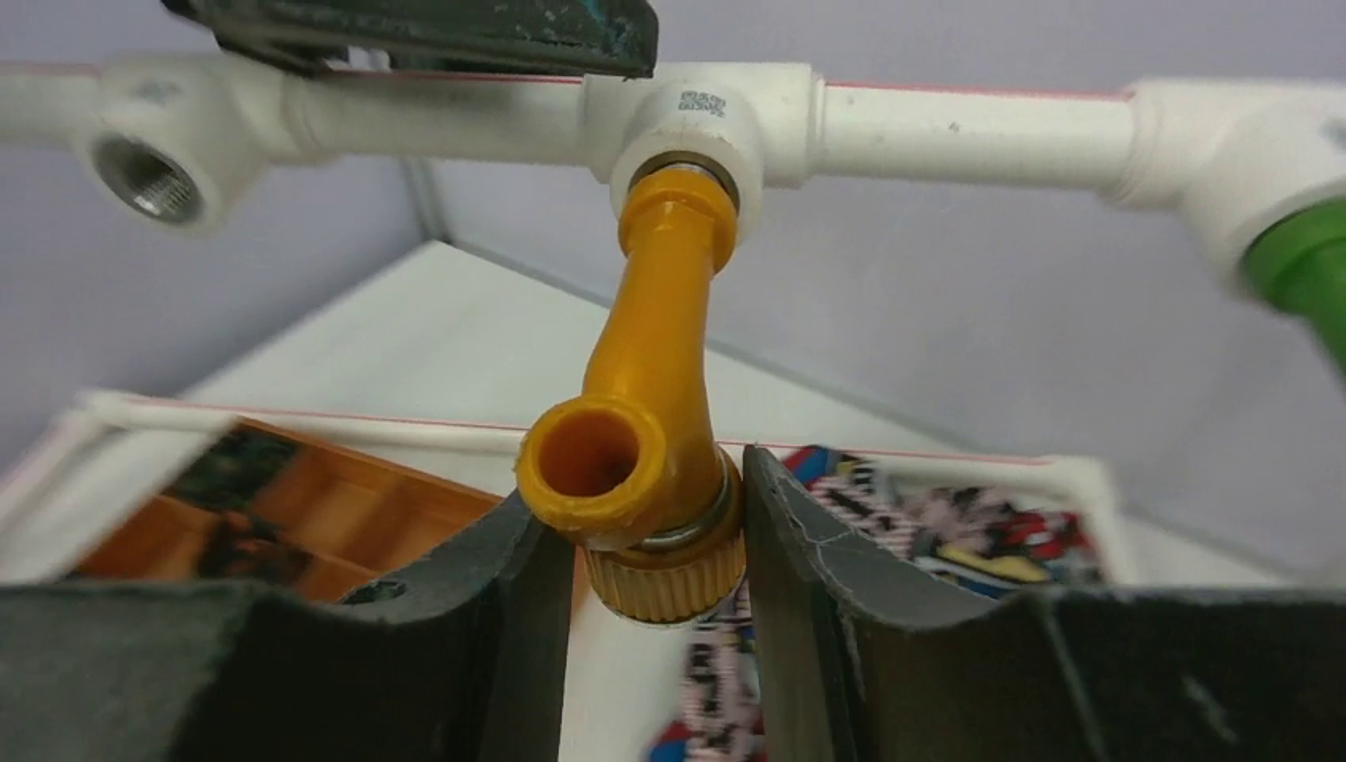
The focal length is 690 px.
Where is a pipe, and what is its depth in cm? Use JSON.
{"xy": [913, 134], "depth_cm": 18.3}
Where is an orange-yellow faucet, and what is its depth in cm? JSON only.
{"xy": [670, 556], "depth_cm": 11.4}
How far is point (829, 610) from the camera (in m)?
0.068
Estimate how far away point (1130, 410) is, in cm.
53.0
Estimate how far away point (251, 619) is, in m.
0.034
